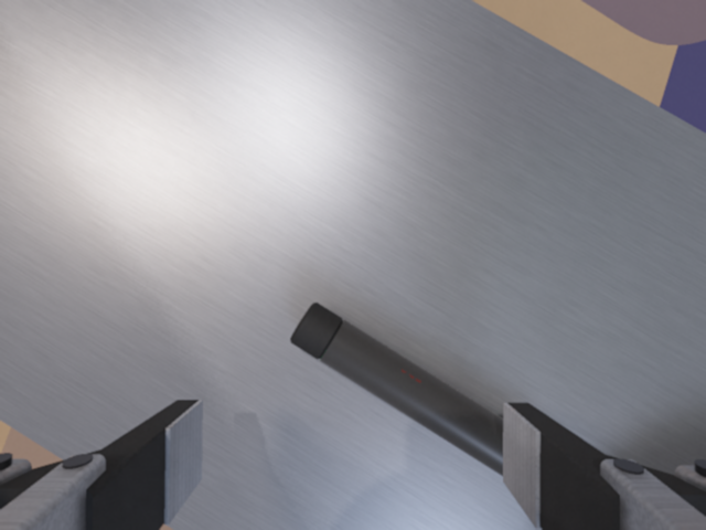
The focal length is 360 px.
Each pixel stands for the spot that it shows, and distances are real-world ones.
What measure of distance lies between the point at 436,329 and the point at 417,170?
62 millimetres

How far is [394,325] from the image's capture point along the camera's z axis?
0.14 m

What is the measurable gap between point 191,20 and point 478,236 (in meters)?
0.14

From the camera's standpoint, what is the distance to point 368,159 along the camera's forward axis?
14.1 centimetres

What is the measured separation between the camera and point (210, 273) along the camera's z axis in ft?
0.46

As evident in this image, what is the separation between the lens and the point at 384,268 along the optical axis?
140mm

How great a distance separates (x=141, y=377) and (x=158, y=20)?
0.459 ft

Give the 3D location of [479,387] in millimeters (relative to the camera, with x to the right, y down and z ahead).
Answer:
(48, 46, 138)

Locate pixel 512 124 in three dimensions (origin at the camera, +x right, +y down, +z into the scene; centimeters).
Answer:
(6.2, -5.4, 14.1)

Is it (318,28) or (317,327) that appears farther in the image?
(318,28)

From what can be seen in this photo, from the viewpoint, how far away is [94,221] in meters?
0.14

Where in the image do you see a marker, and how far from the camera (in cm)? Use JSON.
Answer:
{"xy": [402, 384], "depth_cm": 12.2}

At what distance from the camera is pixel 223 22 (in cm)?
14.4

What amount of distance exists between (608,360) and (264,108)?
163 millimetres

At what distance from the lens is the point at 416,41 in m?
0.14

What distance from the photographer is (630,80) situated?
141 mm
